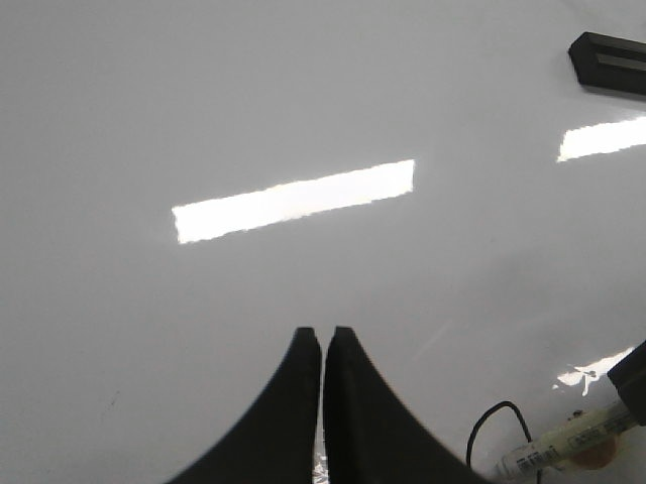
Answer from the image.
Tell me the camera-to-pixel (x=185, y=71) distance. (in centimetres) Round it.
about 42 centimetres

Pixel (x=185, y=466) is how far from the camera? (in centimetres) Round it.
about 28 centimetres

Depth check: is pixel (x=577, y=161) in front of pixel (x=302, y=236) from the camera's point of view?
no

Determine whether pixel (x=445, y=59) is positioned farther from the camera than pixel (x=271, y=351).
yes

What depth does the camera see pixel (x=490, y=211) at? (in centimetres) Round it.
about 41 centimetres

